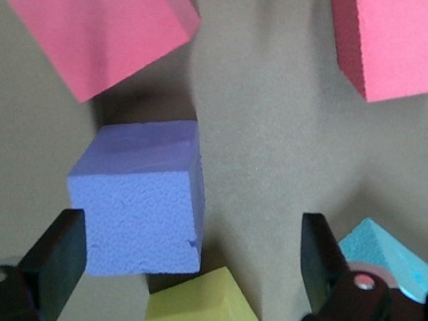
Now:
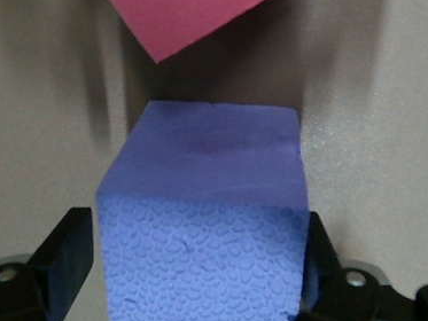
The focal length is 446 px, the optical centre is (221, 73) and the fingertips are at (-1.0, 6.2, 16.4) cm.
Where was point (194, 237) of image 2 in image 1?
[126, 197]
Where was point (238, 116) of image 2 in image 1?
[156, 128]
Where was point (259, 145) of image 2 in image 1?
[167, 143]
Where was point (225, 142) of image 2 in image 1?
[146, 143]
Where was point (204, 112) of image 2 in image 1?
[136, 128]
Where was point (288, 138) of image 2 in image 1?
[186, 138]
